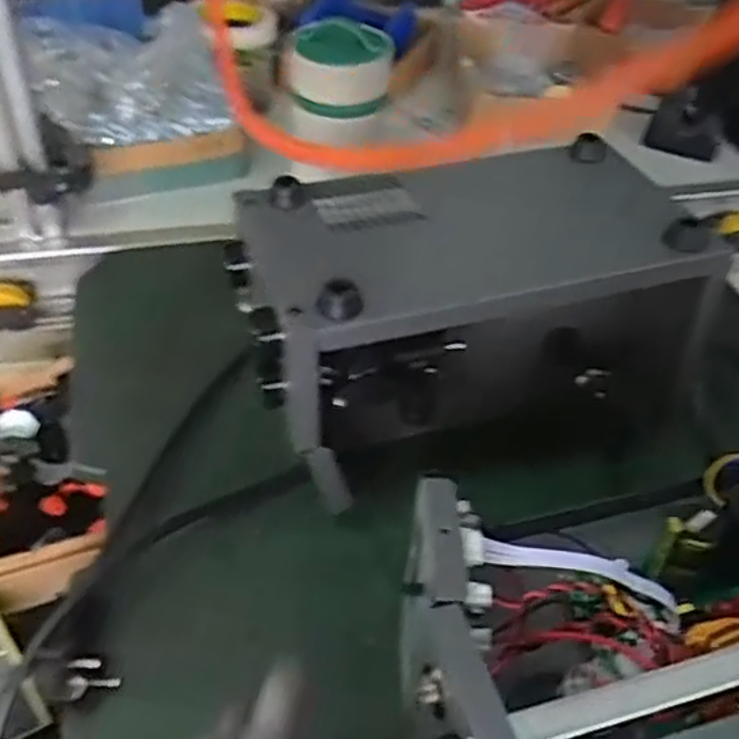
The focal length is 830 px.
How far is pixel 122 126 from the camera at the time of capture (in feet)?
2.688

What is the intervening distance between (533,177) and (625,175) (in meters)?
0.079

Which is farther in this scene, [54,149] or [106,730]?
[54,149]

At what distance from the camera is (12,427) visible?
676 millimetres

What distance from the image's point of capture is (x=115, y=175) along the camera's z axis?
0.835 m

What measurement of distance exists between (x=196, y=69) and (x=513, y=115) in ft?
1.239

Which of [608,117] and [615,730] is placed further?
[608,117]

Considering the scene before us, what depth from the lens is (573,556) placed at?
375 mm

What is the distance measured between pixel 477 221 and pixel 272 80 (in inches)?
18.68

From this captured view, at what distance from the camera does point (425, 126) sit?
974 millimetres

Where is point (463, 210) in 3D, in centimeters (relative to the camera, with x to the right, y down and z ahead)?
(6.9, -11.7, 61.1)

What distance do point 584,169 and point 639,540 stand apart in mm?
275

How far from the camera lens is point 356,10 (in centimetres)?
111.1

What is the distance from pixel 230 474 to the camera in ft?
1.883

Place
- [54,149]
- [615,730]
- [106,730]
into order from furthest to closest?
[54,149] > [106,730] > [615,730]

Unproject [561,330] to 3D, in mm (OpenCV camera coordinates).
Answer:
(133, -27, 579)

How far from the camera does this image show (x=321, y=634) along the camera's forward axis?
521 mm

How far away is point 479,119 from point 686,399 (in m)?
0.521

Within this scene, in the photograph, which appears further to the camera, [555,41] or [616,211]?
[555,41]

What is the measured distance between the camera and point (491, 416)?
2.016 feet

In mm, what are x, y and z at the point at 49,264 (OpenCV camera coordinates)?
(-300, -98, 783)

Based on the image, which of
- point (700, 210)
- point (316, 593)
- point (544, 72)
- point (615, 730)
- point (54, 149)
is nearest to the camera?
point (615, 730)

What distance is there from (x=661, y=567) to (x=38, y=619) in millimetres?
415
